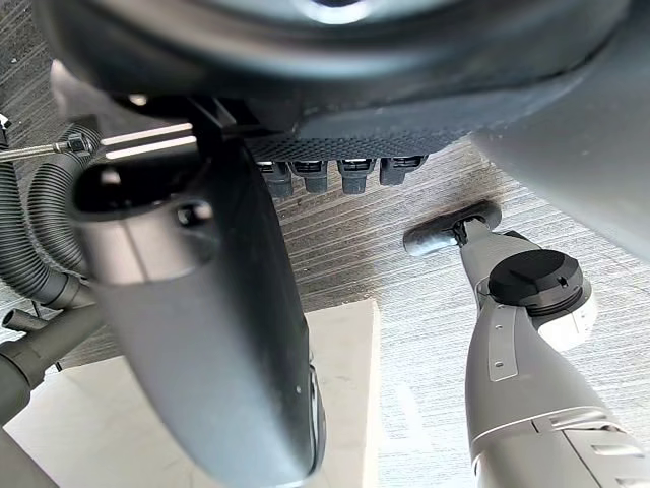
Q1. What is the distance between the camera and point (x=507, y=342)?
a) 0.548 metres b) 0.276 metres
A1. b) 0.276 metres

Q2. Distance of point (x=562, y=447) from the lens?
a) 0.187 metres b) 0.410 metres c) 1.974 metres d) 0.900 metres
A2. a) 0.187 metres

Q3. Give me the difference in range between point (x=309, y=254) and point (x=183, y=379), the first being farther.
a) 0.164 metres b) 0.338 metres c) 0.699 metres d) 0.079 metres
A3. c) 0.699 metres

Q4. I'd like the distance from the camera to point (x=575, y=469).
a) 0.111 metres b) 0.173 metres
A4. b) 0.173 metres

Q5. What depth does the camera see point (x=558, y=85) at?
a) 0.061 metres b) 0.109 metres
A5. a) 0.061 metres

